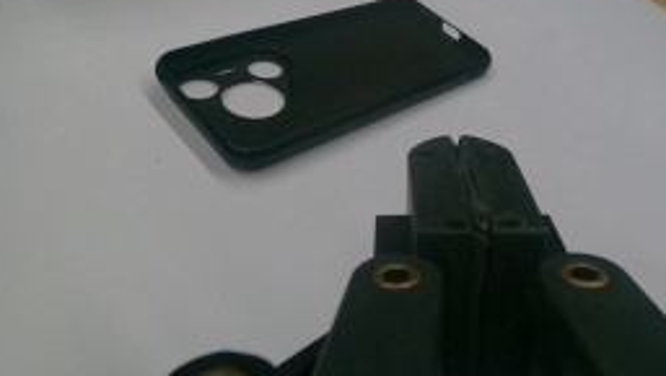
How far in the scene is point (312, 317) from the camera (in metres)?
0.195

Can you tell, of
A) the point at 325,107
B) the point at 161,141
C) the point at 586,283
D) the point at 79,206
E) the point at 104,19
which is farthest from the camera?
the point at 104,19

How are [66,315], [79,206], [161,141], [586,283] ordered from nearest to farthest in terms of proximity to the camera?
1. [586,283]
2. [66,315]
3. [79,206]
4. [161,141]

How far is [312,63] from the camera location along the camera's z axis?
0.289 metres

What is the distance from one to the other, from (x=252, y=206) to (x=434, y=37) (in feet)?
0.536

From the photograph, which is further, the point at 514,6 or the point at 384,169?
the point at 514,6

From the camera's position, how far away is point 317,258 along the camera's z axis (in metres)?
0.211

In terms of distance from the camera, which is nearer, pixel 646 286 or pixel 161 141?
pixel 646 286

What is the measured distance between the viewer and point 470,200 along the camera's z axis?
85 millimetres

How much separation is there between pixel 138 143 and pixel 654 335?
21.8cm

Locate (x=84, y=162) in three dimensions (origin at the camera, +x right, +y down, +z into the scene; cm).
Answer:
(-9.5, -1.1, 23.2)

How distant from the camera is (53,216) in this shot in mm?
213

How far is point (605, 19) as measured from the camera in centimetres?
37.3

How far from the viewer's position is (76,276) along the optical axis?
19.8 centimetres

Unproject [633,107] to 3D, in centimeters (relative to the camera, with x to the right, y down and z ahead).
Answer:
(17.3, -4.6, 30.3)

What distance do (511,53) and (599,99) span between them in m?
0.059

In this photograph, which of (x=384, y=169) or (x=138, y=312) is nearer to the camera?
(x=138, y=312)

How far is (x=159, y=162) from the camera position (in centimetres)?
23.6

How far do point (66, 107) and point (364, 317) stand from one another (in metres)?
0.224

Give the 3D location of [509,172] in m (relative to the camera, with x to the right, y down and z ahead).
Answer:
(0.030, -0.003, 0.091)

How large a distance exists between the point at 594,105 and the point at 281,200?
0.189 meters

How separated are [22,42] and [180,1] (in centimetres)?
8.1

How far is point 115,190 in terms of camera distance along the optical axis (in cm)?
22.3
